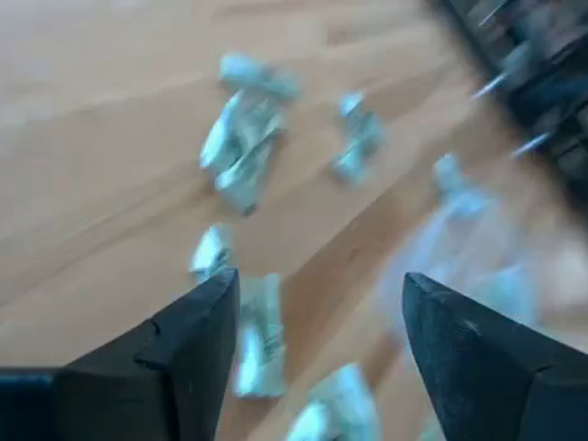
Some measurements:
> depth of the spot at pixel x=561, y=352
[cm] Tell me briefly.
Roughly 6.6 centimetres.
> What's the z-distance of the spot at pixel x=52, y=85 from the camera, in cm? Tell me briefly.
The depth is 19.7 centimetres.
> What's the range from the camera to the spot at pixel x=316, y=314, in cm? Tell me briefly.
The camera is 23.8 centimetres from the spot at pixel x=316, y=314.
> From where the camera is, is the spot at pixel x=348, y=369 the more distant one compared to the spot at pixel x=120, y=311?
yes
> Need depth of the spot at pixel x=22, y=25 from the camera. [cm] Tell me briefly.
Roughly 20.1 centimetres from the viewpoint.
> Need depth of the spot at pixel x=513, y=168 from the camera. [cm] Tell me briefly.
Roughly 52.1 centimetres from the viewpoint.
